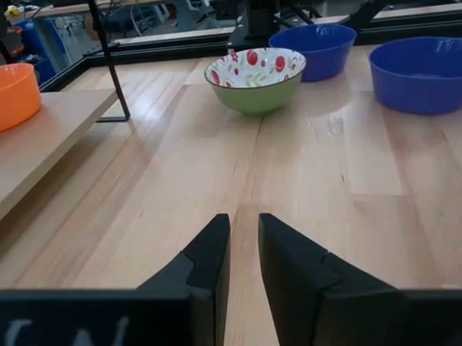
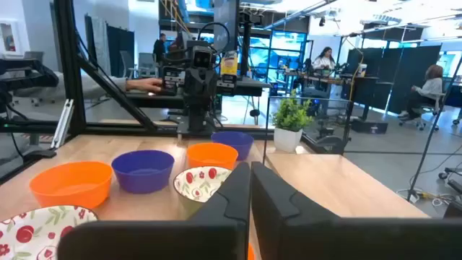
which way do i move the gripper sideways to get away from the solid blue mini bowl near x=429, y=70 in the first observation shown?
left
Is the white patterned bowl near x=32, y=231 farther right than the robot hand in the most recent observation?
no
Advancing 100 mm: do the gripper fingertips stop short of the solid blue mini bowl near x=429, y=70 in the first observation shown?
yes
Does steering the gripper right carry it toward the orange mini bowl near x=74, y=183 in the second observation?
no
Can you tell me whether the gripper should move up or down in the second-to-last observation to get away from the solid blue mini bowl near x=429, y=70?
down
